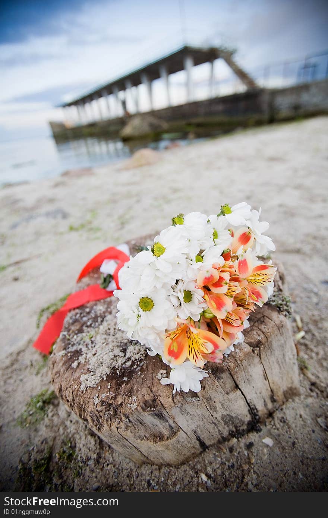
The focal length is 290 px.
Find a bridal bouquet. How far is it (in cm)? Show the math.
Location: (196, 289)
Edge pixels: (159, 376), (249, 205)
Size in the image = √((249 - 159)² + (376 - 205)²) = 193 px
True size ≈ 22.0 cm
Distance = focal length × true size / size in the image = 290 × 22.0 / 193 = 33.1 cm
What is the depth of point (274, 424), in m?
0.490
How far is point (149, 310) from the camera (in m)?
0.325
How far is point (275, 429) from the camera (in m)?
0.484
